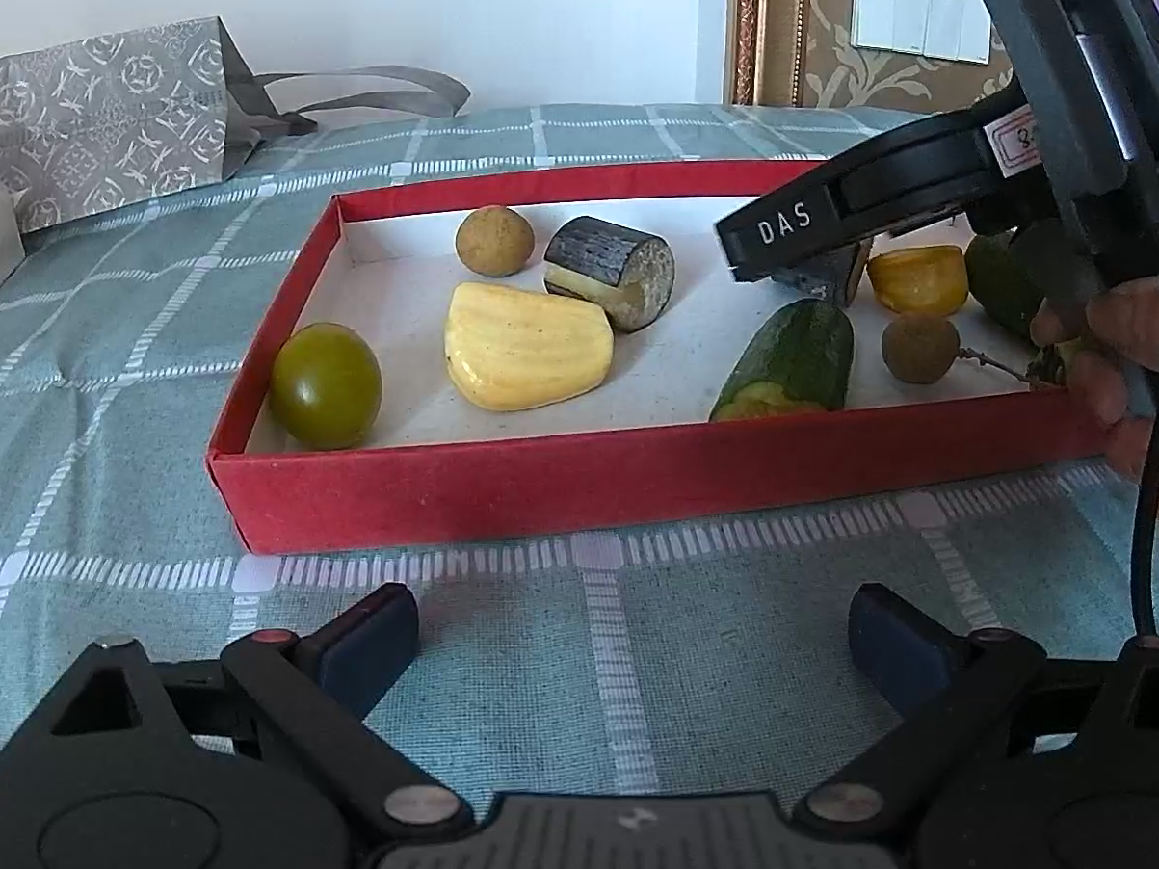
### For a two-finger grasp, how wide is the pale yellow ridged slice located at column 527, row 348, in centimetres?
5.1 cm

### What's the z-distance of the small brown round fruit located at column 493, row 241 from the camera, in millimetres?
275 mm

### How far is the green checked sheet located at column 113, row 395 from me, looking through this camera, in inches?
8.8 in

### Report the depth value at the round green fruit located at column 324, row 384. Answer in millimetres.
187 mm

